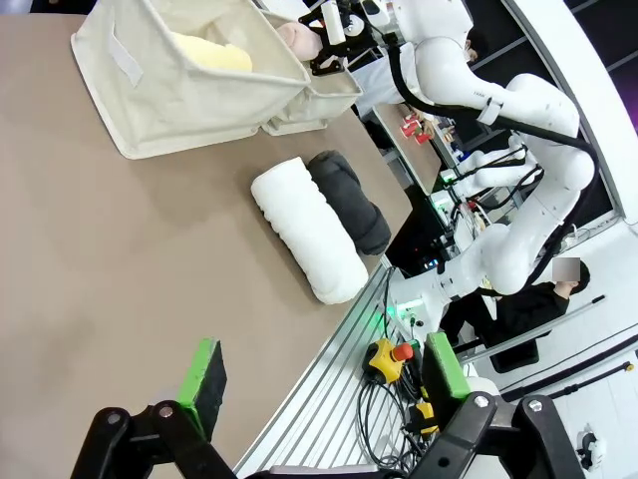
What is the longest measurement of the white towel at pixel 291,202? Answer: Approximately 8.2 in
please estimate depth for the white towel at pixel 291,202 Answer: Approximately 18.8 in
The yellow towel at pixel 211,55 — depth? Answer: Approximately 17.7 in
